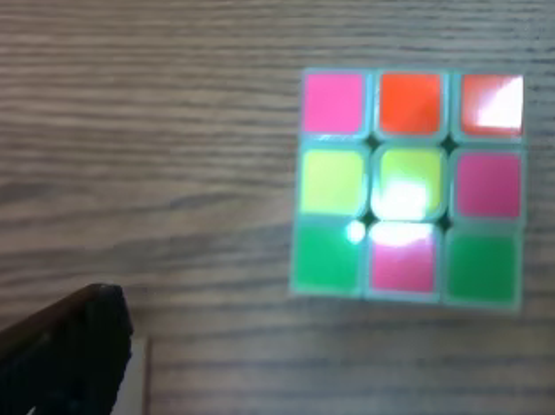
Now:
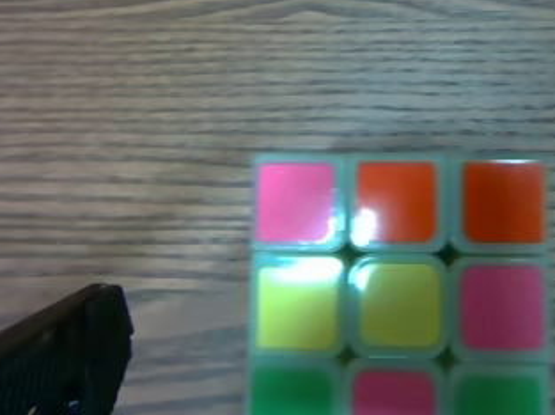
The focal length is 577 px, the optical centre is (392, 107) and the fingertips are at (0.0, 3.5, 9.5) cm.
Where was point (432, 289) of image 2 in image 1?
[435, 170]
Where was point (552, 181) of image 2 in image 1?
[547, 110]
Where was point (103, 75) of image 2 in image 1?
[177, 18]
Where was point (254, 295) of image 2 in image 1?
[299, 173]
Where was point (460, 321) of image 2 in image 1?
[455, 195]
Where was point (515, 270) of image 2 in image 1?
[499, 157]
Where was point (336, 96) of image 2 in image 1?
[369, 38]
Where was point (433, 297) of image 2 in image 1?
[436, 176]
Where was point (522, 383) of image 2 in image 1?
[501, 242]
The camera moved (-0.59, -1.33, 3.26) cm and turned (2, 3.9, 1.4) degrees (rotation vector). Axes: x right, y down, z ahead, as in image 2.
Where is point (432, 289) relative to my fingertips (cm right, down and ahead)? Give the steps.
Same point in image 1: (435, 170)
Lens distortion: small
With the camera's turn undone = (435, 170) rotated by (-2, -3.9, -1.4) degrees = (398, 190)
Disparity in y = 190 − 289 = -99 px
Pixels from centre = 190 − 107 = 83 px
Depth = (focal length × move down − pixels from centre × move ahead) ÷ disparity = (577 × (-1.33) − 83 × 3.26) ÷ (-99) = (-767.41 − 270.58) ÷ (-99) = -1037.99 ÷ (-99) = 10.5 cm
Right of the camera = (x − centre x) × depth ÷ focal length = (432 − 392) × 10.5 ÷ 577 = 0.7 cm
Down from the camera = (y − centre y) × depth ÷ focal length = (289 − 107) × 10.5 ÷ 577 = 3.3 cm
Offset = (right, down, depth) − fingertips = (0.7, 3.3, 10.5) − (0.0, 3.5, 9.5) = (0.7, -0.2, 1.0) cm
Is that point where the fingertips would close? maybe
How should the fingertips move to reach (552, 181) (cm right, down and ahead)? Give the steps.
Same point in image 1: (547, 110)
Lens distortion: small
With the camera's turn undone = (547, 110) rotated by (-2, -3.9, -1.4) degrees = (506, 127)
Disparity in y = 127 − 181 = -54 px
Pixels from centre = 127 − 107 = 20 px
Depth = (focal length × move down − pixels from centre × move ahead) ÷ disparity = (577 × (-1.33) − 20 × 3.26) ÷ (-54) = (-767.41 − 65.2) ÷ (-54) = -832.61 ÷ (-54) = 15.4 cm
Right of the camera = (x − centre x) × depth ÷ focal length = (552 − 392) × 15.4 ÷ 577 = 4.3 cm
Down from the camera = (y − centre y) × depth ÷ focal length = (181 − 107) × 15.4 ÷ 577 = 2.0 cm
Offset = (right, down, depth) − fingertips = (4.3, 2.0, 15.4) − (0.0, 3.5, 9.5) = (4.3, -1.5, 5.9) cm
Is that point where the fingertips would close? no
